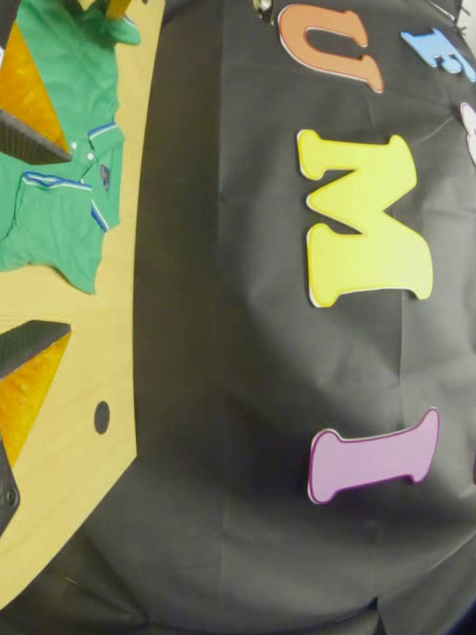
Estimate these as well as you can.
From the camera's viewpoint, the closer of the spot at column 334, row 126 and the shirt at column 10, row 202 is the shirt at column 10, row 202.
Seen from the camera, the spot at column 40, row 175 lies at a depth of 0.256 meters.
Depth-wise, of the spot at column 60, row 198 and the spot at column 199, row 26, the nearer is the spot at column 60, row 198.
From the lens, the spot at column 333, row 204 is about 0.551 meters away.
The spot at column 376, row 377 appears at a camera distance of 0.535 meters.
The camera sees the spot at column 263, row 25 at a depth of 0.538 meters.
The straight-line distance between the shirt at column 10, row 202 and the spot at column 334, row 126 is 0.652 meters.
